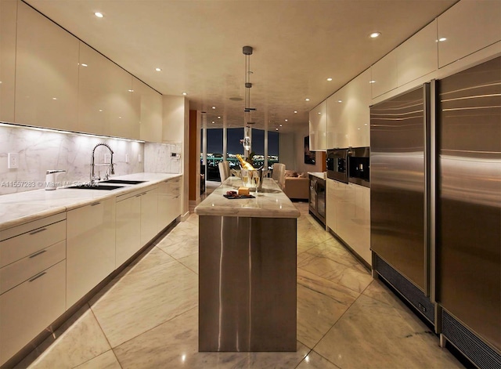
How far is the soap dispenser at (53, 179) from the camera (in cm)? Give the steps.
Endpoints: (45, 172), (65, 172)
True size ~ 18.5 cm
Apparent size = 65 - 45 = 20 px
Focal length ~ 260 px
Distance = focal length * true size / apparent size = 260 * 18.5 / 20 = 240.5 cm
